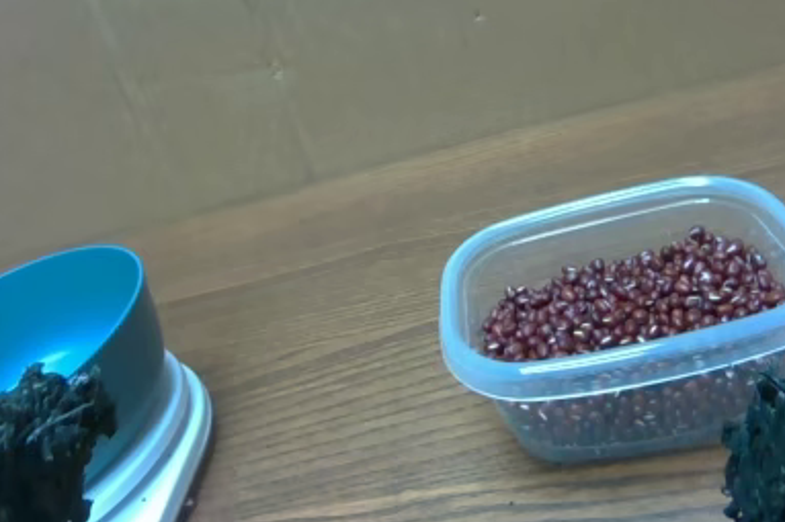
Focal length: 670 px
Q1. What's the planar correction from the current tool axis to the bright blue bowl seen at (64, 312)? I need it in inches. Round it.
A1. Left by 9 in, down by 7 in

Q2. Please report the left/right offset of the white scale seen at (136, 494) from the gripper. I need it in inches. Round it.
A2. Left by 5 in

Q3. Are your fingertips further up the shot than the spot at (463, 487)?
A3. Yes

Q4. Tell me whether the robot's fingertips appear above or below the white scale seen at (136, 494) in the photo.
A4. Above

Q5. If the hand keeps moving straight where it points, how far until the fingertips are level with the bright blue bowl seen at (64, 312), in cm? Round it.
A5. 26 cm

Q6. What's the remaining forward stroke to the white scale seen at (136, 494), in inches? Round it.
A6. 6 in

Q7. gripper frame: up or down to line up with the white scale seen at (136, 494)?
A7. Down

